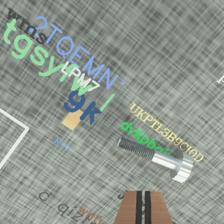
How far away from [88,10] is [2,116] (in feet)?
0.221

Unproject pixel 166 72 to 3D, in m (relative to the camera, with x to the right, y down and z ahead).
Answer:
(0.025, -0.018, 0.126)

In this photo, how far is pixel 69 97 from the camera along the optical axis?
0.135 meters

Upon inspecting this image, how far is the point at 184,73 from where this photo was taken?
0.410ft

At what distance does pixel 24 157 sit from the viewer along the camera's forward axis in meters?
0.149

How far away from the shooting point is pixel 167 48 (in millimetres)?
122

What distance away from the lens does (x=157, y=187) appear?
14.9cm

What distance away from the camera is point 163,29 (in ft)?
0.391

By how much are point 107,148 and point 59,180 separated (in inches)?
1.33

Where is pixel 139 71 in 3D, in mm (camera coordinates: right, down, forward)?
(13, -19, 127)

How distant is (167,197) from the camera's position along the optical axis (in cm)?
15.0

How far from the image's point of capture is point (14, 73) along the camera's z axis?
0.133 m

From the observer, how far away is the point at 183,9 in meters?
0.115

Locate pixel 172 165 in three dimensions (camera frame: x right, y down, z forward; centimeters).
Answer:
(2.9, 2.6, 13.1)
